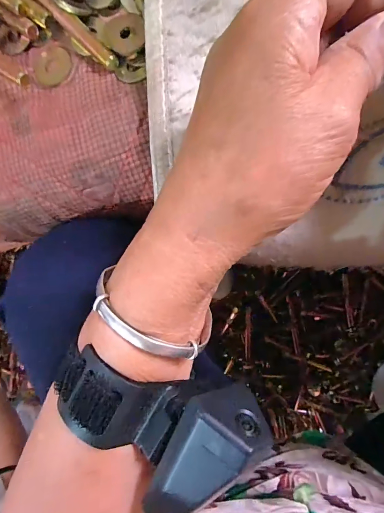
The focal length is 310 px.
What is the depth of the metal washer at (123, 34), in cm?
19.2
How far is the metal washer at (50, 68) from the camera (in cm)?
20.0
